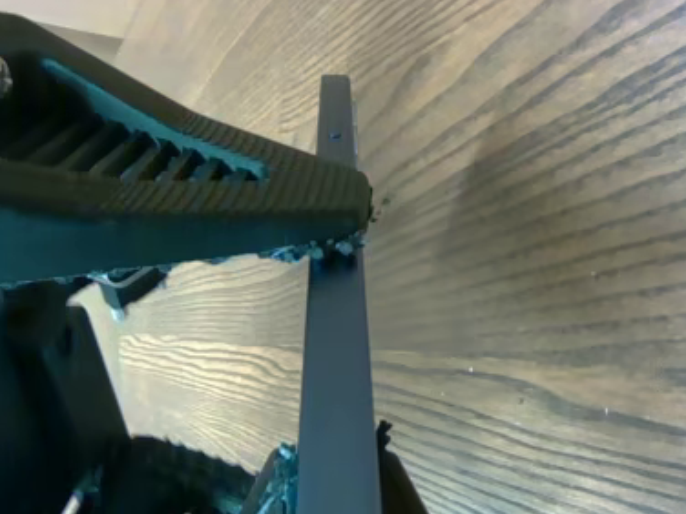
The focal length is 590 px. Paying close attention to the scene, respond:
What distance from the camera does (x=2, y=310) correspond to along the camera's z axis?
0.131 metres

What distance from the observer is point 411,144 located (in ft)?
0.796

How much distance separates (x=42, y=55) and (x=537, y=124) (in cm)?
14.2

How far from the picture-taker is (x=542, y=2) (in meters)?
0.185

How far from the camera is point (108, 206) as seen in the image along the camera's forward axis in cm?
7.2

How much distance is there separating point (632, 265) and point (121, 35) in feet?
2.468

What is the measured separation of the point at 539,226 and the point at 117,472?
5.60 inches

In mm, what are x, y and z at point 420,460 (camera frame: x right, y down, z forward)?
(31, 81, 236)

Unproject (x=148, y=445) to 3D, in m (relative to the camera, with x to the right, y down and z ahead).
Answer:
(-0.056, 0.054, 0.170)

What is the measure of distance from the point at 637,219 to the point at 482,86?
0.077 metres

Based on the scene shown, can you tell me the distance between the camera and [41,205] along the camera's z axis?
6.9 centimetres

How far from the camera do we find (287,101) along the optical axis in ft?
1.123

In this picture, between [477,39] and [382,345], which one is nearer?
[477,39]

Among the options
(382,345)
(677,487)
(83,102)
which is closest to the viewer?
(83,102)

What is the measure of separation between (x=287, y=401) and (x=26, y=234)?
0.933ft

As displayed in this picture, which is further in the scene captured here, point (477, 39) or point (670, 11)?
point (477, 39)

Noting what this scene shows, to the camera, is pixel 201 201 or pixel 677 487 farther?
pixel 677 487

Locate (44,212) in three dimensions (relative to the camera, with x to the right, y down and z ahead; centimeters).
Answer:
(-3.4, -0.5, 6.9)

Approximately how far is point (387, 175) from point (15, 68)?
0.579ft

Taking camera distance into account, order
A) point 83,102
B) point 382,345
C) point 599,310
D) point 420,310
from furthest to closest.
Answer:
point 382,345
point 420,310
point 599,310
point 83,102

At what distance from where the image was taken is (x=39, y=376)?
13.5 centimetres

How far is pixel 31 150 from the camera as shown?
0.094 meters

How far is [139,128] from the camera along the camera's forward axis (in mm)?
97
